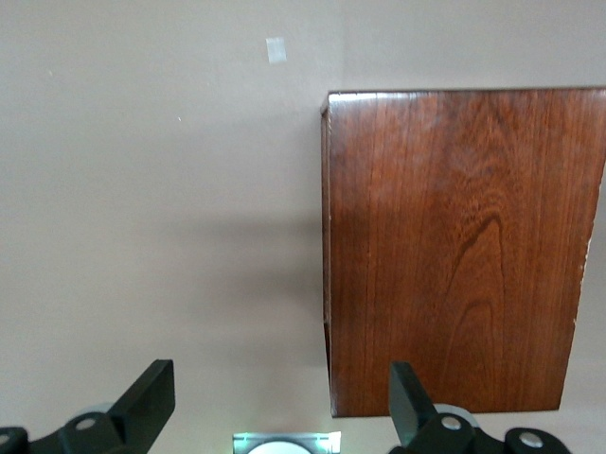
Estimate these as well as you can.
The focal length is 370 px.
The wooden box at x=459, y=194 is the target. How far do I shift sideways and vertically to align (centimeters)? Number only. Positive means left and down.
-15.3, -8.1
From the camera, how far is the wooden box at x=459, y=194 (centimeters)? Number only.
34.0
